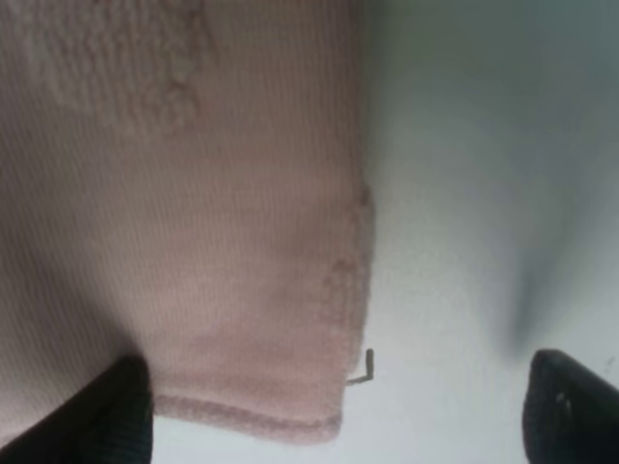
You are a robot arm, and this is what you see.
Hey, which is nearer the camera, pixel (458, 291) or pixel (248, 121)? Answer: Pixel (248, 121) is in front.
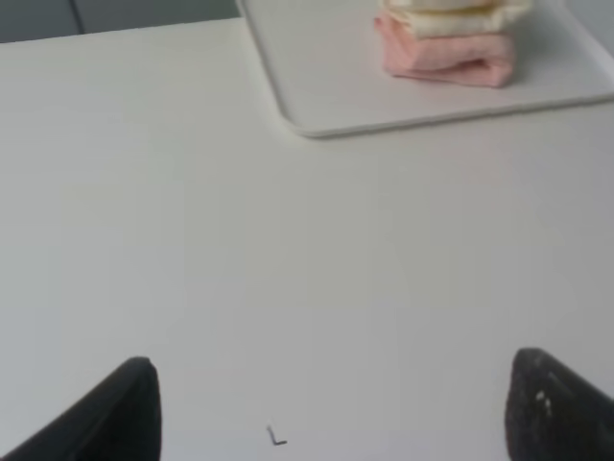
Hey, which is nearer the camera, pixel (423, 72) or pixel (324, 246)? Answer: Pixel (324, 246) is in front.
